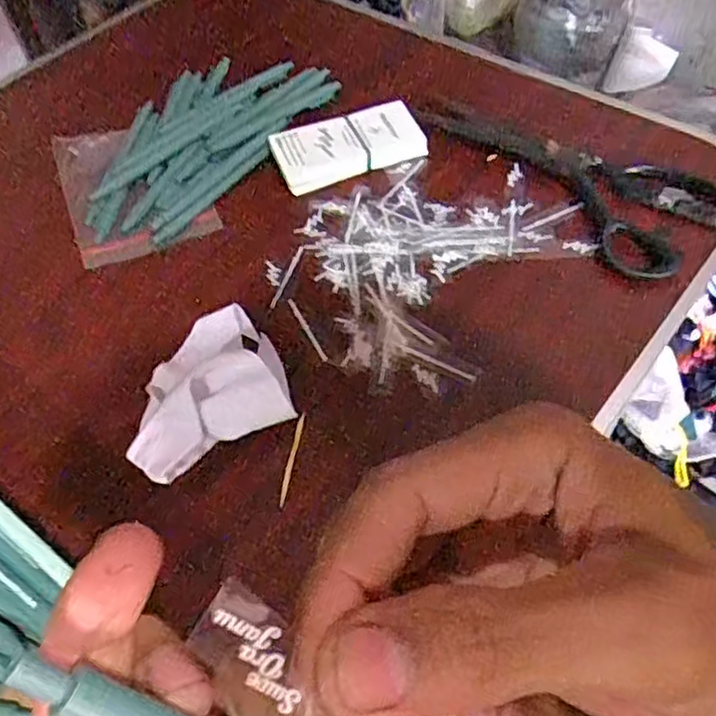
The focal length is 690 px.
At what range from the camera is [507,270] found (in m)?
0.465

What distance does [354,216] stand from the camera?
1.619ft

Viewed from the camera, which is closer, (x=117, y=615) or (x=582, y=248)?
(x=117, y=615)

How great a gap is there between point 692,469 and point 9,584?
1013 mm

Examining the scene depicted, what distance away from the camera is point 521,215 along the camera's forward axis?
48.8cm

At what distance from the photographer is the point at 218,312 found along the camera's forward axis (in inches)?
17.14

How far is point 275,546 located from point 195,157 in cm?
30.6

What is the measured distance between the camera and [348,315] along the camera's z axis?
1.460 feet

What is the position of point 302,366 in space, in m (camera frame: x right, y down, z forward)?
(-0.034, 0.005, 0.422)

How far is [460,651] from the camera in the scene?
0.430 feet

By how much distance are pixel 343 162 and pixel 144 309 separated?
18.3 centimetres

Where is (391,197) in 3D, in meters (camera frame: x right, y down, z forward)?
(0.024, -0.117, 0.503)

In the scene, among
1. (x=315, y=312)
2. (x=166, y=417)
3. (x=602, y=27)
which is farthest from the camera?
(x=602, y=27)

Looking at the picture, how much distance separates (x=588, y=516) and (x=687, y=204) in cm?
37.8

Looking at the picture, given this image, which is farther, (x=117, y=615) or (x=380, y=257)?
(x=380, y=257)

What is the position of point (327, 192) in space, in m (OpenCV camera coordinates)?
(-0.023, -0.122, 0.509)

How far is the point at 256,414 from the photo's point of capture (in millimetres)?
381

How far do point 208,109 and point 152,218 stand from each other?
0.397ft

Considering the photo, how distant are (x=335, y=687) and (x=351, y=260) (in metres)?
0.363

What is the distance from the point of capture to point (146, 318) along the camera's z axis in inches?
17.73

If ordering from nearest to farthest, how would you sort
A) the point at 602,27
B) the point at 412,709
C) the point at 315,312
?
the point at 412,709 < the point at 315,312 < the point at 602,27

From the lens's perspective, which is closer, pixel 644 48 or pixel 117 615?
pixel 117 615

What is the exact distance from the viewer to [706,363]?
1.025 metres
